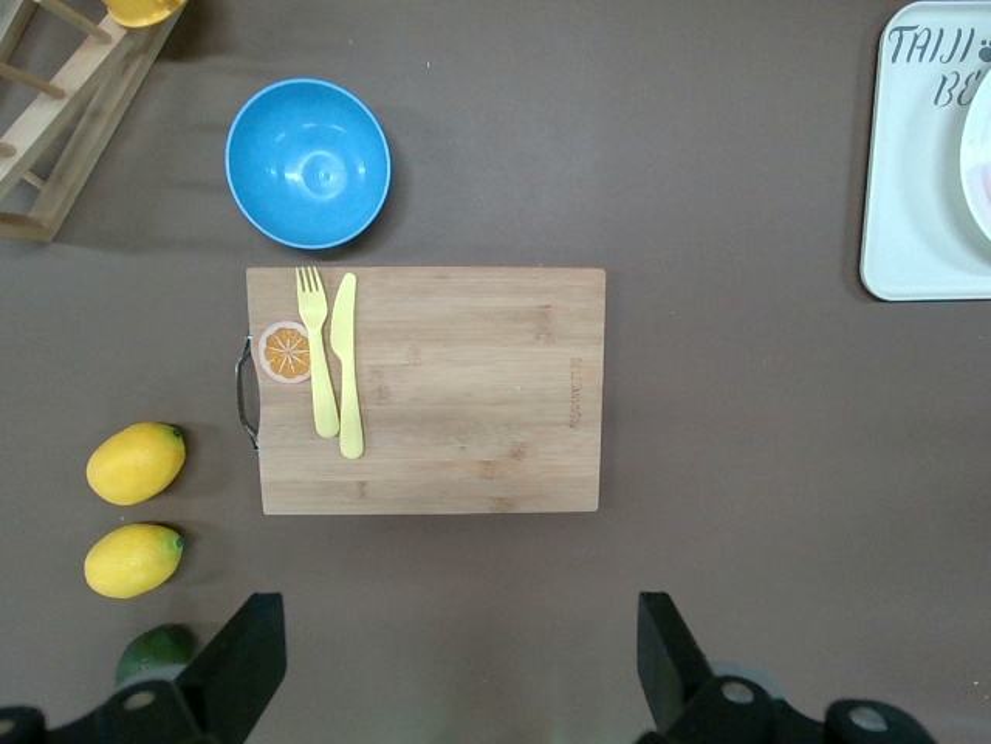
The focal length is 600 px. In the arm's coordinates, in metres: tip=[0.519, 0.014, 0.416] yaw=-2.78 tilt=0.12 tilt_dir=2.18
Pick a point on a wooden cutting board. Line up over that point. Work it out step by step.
Wooden cutting board: at (480, 360)
Spot straight below the gripper: (476, 357)
Offset right in the picture ≈ 0.004 m
Offset up in the picture ≈ -0.003 m
Picture right, in the arm's axes = (cos(yaw), sin(yaw)) = (cos(-2.78), sin(-2.78)) = (-0.935, -0.354)
Picture up, in the arm's axes = (-sin(yaw), cos(yaw)) = (0.354, -0.935)
Move = offset right · picture right + offset up · picture up = 0.004 · (-0.935, -0.354) + (-0.003) · (0.354, -0.935) = (-0.005, 0.001) m
Goal = tip + move = (0.519, 0.014) + (-0.005, 0.001) = (0.514, 0.015) m
Distance to move = √((-0.005)² + 0.001²) = 0.005 m
Lined up before moving (within 0.02 m)? 0.005 < 0.02, so yes
